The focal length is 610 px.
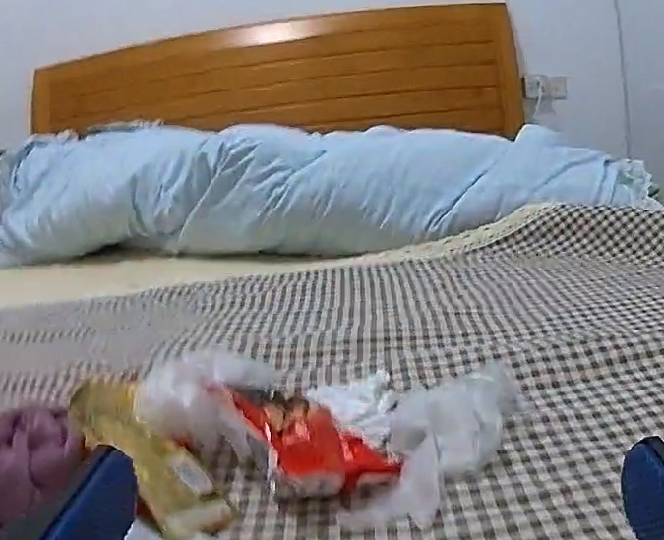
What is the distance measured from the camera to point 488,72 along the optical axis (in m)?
1.992

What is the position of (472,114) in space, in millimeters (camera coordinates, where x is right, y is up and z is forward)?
(483, 541, 2019)

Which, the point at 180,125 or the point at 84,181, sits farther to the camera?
the point at 180,125

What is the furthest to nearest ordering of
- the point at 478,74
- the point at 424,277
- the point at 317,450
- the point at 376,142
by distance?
the point at 478,74
the point at 376,142
the point at 424,277
the point at 317,450

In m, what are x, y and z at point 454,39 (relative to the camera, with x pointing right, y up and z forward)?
(0.418, 0.804, 1.978)

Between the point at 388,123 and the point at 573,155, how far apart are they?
112.4 centimetres

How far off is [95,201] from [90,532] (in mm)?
1237

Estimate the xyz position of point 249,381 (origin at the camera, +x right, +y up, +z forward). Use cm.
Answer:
(-5.7, -7.6, 41.0)

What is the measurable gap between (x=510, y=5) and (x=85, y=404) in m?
2.099

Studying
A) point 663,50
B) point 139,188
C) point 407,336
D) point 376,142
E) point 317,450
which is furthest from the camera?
point 663,50

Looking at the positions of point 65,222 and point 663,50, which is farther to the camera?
point 663,50

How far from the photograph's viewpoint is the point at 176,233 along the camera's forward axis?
1.165m

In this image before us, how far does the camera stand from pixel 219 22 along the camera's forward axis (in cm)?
203.5

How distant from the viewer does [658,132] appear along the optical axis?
5.985 ft

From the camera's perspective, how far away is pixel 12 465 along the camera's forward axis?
306mm

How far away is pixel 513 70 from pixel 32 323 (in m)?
1.770

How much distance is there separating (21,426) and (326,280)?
0.552 meters

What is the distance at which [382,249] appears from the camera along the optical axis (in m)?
0.971

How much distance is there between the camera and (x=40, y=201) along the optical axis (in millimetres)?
1332

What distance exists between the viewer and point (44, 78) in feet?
6.702

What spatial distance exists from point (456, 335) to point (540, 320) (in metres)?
0.090

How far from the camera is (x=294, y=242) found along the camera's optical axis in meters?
1.017

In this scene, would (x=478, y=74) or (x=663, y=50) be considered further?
(x=478, y=74)
